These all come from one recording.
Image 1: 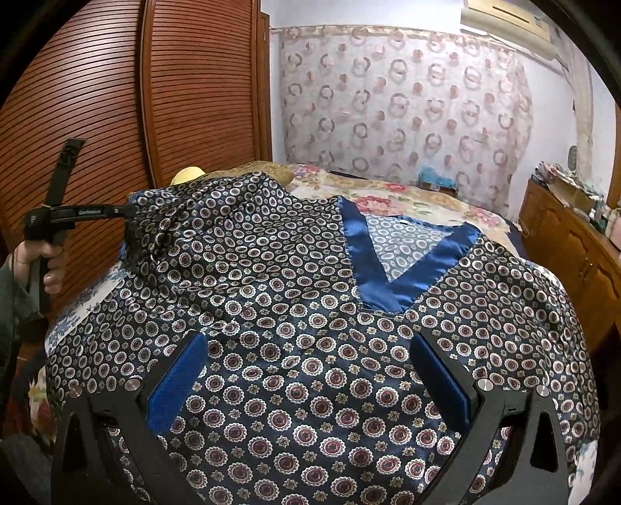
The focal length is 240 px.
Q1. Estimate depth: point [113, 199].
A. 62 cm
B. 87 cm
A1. A. 62 cm

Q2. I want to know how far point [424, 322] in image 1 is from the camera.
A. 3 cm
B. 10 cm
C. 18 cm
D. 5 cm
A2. C. 18 cm

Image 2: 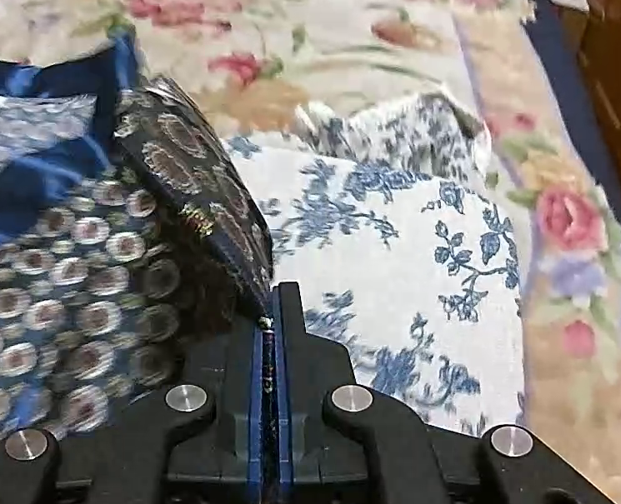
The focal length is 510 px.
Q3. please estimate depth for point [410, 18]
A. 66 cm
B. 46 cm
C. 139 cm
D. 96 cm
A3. D. 96 cm

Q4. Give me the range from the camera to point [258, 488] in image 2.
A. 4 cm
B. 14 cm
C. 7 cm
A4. C. 7 cm

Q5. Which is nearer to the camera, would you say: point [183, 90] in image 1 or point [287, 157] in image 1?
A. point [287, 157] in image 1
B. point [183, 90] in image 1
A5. B. point [183, 90] in image 1

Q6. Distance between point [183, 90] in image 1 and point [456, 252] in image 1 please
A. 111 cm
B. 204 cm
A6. A. 111 cm

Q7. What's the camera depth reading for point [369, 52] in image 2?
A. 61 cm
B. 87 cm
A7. B. 87 cm

